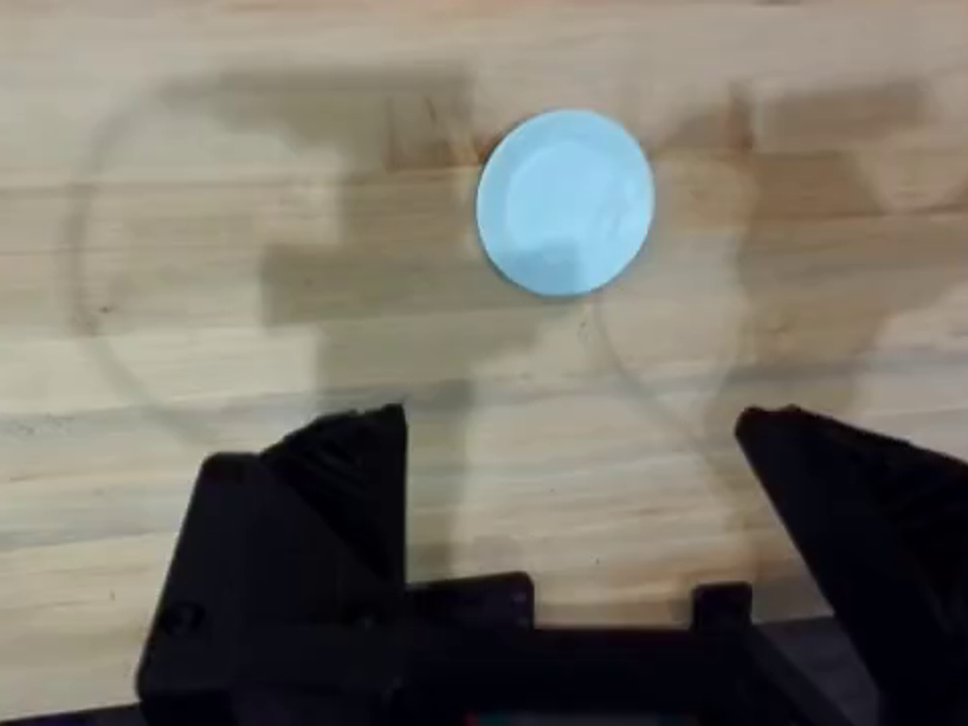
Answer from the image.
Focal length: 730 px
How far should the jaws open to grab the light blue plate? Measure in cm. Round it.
12

